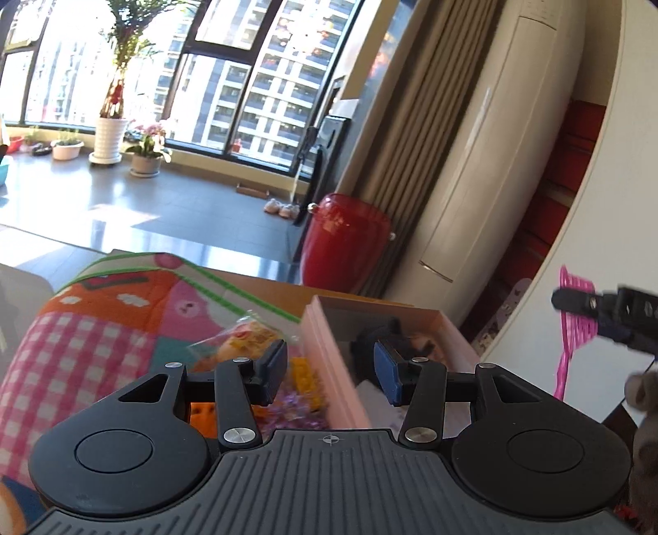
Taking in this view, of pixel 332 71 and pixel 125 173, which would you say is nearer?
pixel 125 173

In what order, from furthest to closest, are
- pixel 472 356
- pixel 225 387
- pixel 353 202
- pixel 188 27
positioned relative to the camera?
pixel 188 27, pixel 353 202, pixel 472 356, pixel 225 387

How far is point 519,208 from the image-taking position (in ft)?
2.825

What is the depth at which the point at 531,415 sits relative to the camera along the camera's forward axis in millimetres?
59

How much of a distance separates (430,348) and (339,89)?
2.070 m

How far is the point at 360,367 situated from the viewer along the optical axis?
12.31 inches

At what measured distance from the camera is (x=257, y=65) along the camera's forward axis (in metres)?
2.166

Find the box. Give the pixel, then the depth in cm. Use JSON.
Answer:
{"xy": [329, 350], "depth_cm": 27.5}

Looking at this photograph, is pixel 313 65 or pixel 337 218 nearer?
pixel 337 218

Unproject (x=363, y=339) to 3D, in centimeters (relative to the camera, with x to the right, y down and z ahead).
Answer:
(3.2, 7.1, 31.6)

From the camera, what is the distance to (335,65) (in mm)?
2206

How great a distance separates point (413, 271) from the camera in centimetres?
105.8

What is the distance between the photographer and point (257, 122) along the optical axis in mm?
2446

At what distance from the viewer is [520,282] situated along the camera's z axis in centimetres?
101.4

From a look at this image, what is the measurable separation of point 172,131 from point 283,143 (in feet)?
3.474

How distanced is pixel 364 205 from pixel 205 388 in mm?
1003

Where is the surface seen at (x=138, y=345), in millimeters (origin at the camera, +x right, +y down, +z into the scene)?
(-189, 71, 250)

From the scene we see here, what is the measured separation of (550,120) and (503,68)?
0.728 feet
